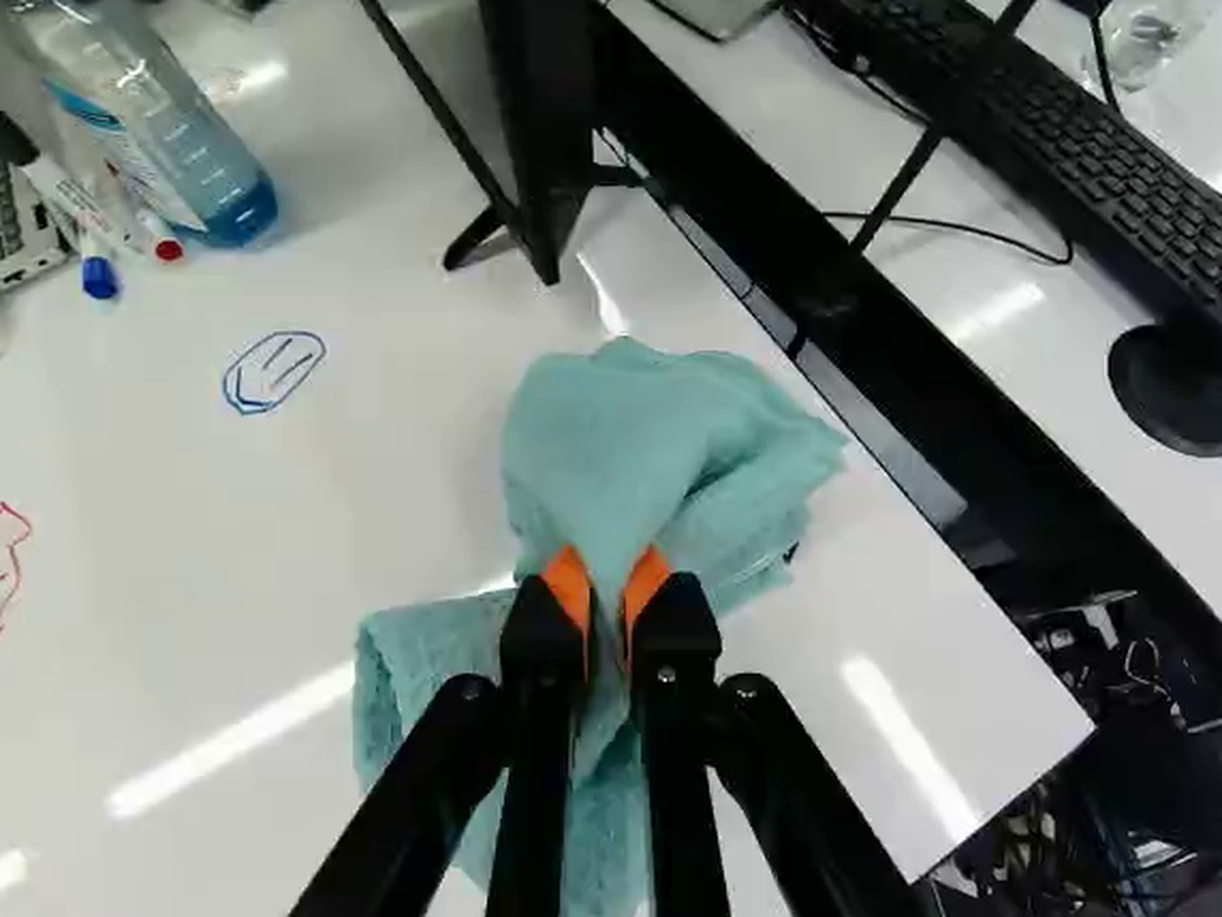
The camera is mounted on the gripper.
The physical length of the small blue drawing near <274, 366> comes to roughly 0.066 metres.
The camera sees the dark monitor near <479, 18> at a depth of 0.180 metres.
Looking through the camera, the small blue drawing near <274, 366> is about 0.328 metres away.
